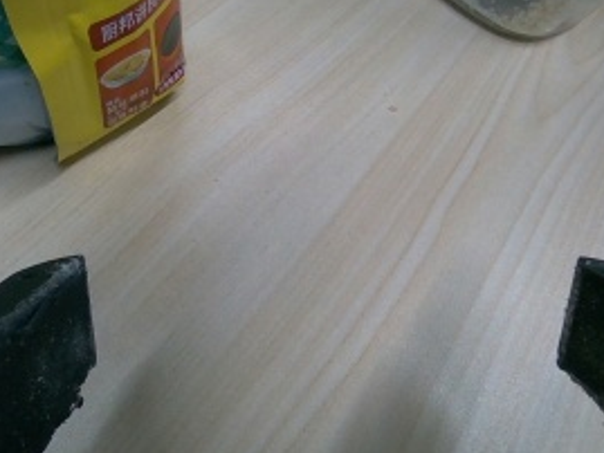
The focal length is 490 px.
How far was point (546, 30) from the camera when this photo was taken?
20.3cm

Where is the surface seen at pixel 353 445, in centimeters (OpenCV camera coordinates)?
(1.2, 5.0, 11.0)

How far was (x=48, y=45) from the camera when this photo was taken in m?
0.096

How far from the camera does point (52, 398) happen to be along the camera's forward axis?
0.073 meters

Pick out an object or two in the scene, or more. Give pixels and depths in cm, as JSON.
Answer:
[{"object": "yellow spouted pouch", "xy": [93, 50], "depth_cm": 10.6}]

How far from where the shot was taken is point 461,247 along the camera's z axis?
14.2 cm

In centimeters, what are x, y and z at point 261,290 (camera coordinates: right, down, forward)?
(-1.1, 1.7, 12.6)

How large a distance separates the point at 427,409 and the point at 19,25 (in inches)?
4.67

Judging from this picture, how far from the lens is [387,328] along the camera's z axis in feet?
0.414

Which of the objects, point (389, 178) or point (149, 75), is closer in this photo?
point (149, 75)

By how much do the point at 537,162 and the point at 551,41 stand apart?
0.223ft

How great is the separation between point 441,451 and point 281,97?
115mm

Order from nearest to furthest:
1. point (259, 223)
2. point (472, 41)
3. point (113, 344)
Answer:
point (113, 344) → point (259, 223) → point (472, 41)

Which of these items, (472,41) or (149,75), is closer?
(149,75)

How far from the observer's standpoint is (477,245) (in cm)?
14.4

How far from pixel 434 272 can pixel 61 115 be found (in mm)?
104

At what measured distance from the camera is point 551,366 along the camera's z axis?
0.417 ft

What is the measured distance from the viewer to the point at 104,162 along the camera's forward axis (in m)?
0.139
